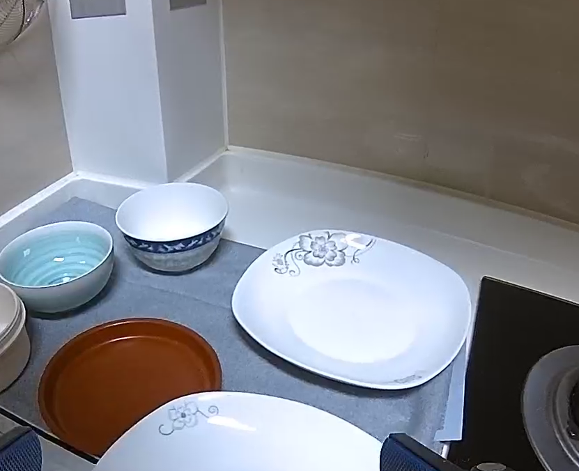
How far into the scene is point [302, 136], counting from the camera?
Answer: 65.0 cm
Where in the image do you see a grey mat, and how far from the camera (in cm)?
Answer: [259, 368], 41.2 cm
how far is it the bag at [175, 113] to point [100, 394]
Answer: I can't find the bag in this picture.
